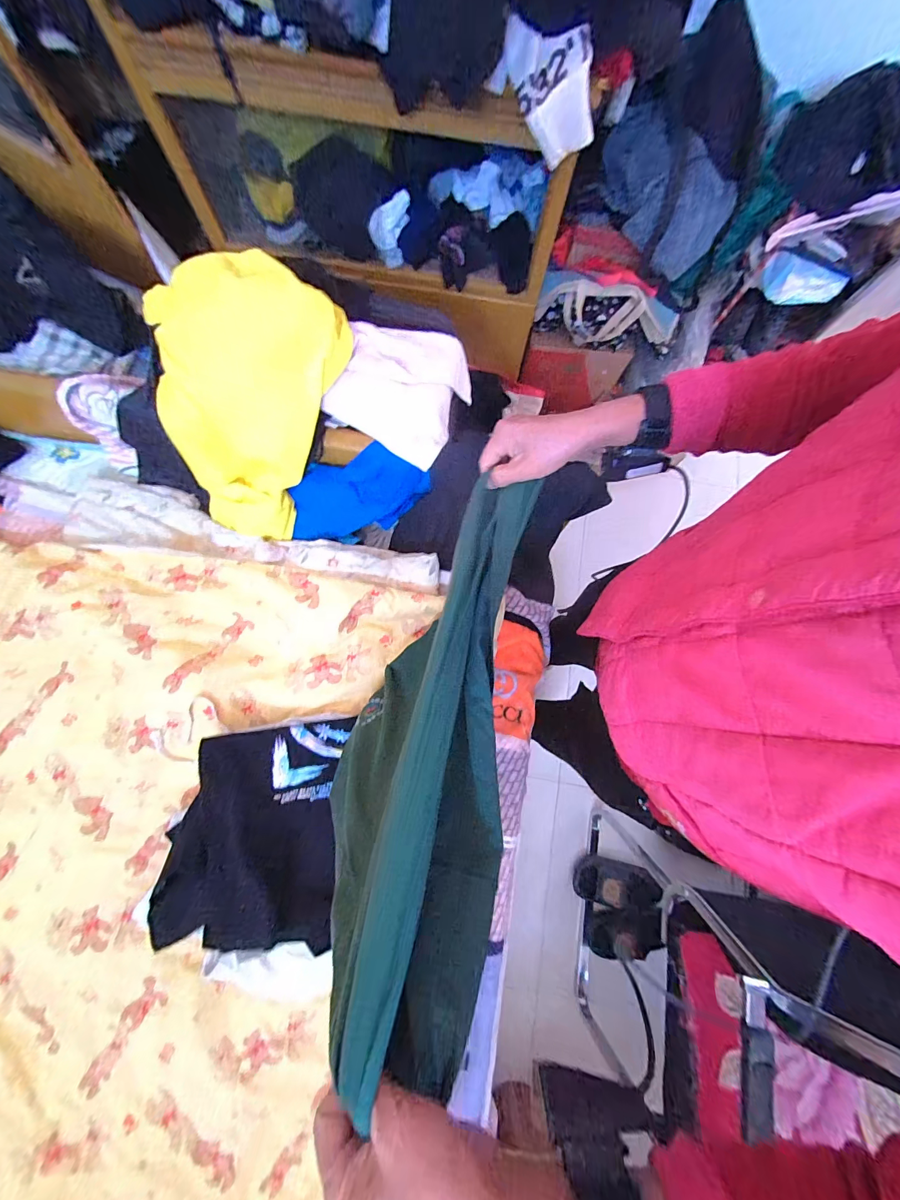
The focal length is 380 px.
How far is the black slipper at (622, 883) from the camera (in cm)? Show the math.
Edge pixels: (572, 874), (663, 896)
Real size across the view ≈ 28.4 cm
Size in the image = √((663 − 572)² + (896 − 874)²) = 94 px
Distance = focal length × real size ÷ size in the image = 380 × 28.4 ÷ 94 = 114.8 cm
